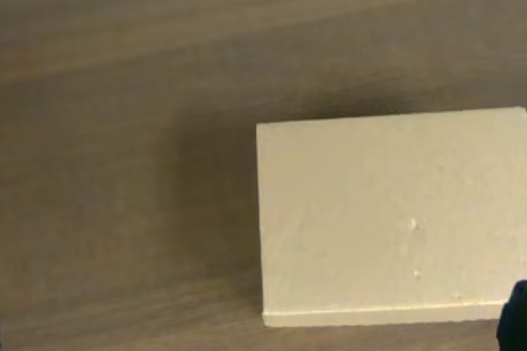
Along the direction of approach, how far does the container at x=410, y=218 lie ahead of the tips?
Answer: 214 mm.
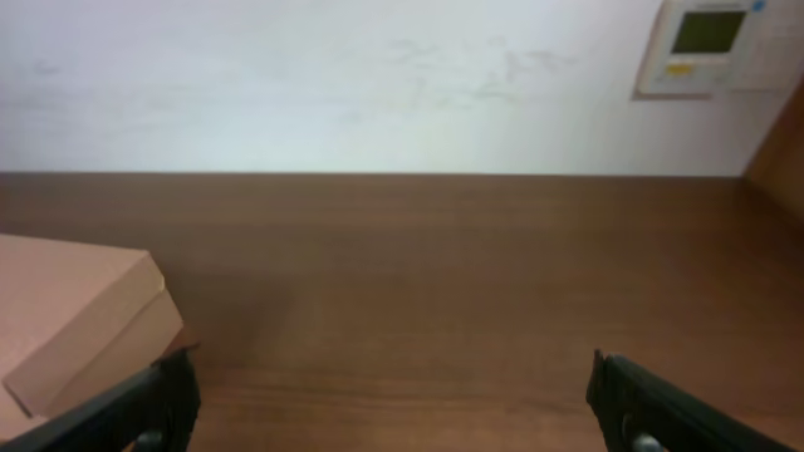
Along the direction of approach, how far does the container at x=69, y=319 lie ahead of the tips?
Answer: 160 mm.
